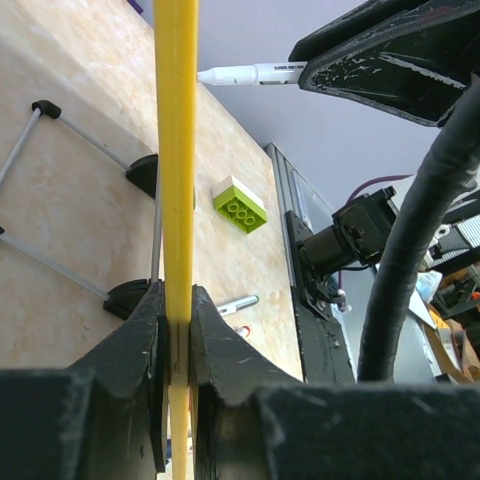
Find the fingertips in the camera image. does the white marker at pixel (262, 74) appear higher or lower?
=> Higher
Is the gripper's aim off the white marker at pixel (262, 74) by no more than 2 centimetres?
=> No
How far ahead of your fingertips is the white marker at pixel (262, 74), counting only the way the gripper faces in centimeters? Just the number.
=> 11.6
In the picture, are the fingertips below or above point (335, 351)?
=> Above
